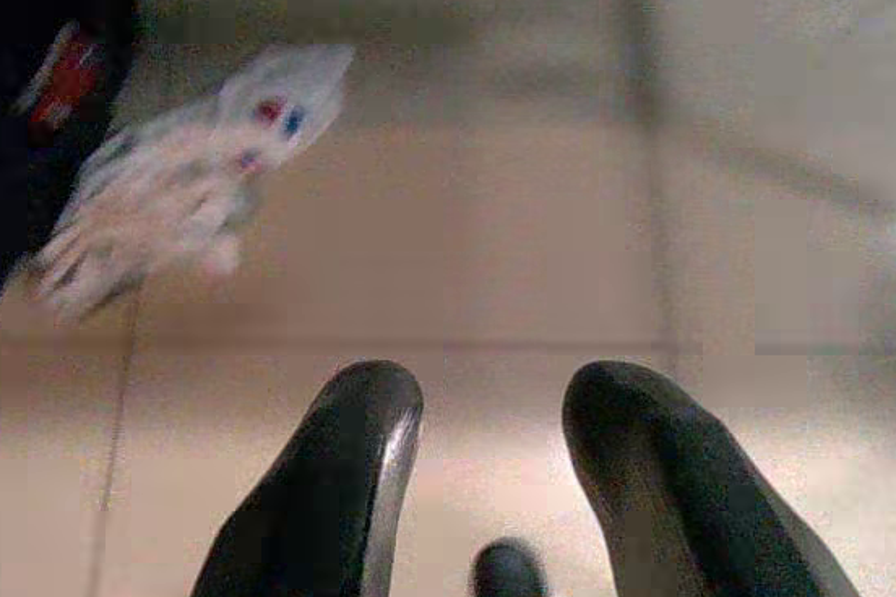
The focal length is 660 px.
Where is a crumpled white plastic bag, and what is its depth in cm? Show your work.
Location: (184, 169)
Endpoints: (35, 282), (341, 107)
Apparent size = √((341 - 35)² + (282 - 107)²) = 353 px
Physical size ≈ 34.8 cm
Depth = focal length × physical size / apparent size = 660 × 34.8 / 353 = 65.1 cm
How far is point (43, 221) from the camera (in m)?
0.617
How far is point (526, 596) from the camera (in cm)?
58.9
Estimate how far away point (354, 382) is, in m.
0.090
